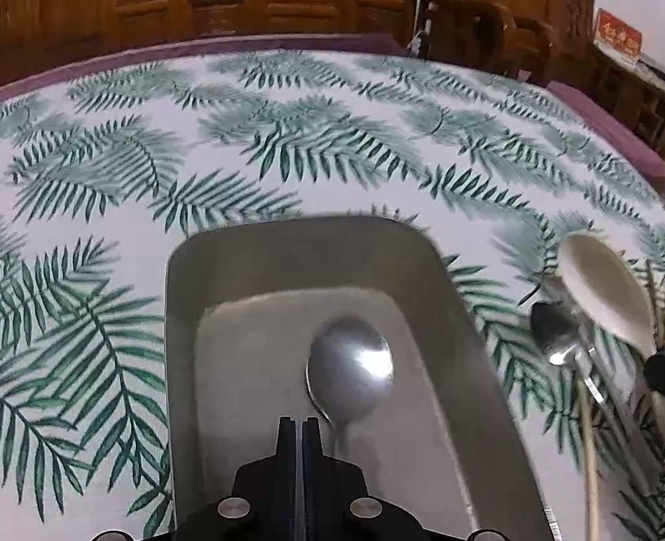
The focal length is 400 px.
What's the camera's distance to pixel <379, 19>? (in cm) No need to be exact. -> About 108 cm.
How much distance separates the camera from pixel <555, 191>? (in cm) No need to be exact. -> About 36 cm.
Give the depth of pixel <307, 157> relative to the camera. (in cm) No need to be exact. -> About 33 cm.
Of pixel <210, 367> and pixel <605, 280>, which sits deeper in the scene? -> Pixel <210, 367>.
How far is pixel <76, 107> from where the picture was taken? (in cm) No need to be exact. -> About 40 cm.
